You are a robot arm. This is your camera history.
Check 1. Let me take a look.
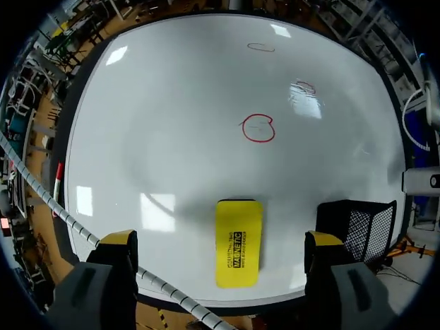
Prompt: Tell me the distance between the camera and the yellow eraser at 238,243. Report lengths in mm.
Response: 140 millimeters

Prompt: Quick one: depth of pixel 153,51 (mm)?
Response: 204 millimeters

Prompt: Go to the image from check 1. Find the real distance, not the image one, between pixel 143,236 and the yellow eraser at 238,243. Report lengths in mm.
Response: 127 millimeters

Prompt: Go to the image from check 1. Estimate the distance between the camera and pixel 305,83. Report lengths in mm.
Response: 190 millimeters

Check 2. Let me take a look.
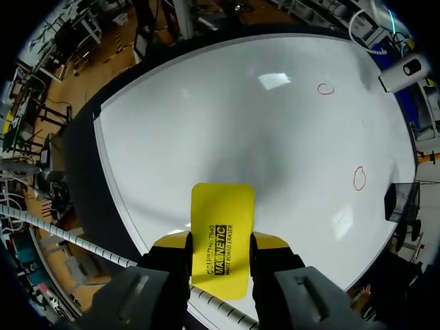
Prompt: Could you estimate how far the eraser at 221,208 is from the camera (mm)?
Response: 98 millimeters

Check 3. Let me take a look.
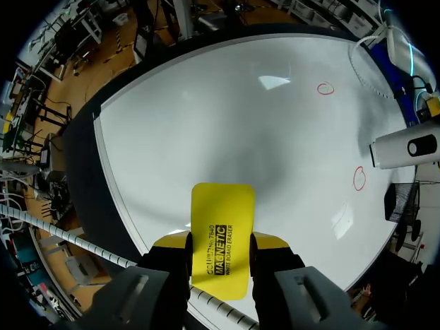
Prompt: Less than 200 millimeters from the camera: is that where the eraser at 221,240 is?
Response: yep

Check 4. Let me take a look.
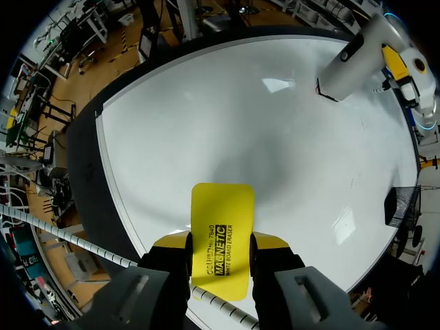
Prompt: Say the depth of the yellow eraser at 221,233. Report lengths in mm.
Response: 100 millimeters

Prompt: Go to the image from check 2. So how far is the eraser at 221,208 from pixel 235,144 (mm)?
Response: 99 millimeters

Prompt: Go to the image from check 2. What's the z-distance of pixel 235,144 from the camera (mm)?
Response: 179 millimeters

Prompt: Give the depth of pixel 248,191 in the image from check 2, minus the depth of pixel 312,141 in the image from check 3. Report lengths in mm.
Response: -79 millimeters

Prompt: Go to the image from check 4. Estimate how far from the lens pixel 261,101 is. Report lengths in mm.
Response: 188 millimeters

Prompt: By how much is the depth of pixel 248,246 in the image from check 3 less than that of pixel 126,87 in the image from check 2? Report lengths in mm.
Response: 95 millimeters

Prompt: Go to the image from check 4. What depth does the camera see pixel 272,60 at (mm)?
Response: 197 millimeters

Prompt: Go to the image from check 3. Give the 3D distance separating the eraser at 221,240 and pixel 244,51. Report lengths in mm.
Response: 268 millimeters

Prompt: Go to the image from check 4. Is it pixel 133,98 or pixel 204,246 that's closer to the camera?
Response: pixel 204,246

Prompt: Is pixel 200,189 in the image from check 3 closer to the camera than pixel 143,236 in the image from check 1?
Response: yep

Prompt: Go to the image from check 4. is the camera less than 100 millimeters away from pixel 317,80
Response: nope

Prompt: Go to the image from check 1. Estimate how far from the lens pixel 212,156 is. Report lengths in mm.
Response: 177 millimeters

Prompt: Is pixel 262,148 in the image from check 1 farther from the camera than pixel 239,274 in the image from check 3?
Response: yep

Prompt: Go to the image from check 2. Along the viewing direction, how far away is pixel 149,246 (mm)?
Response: 167 millimeters

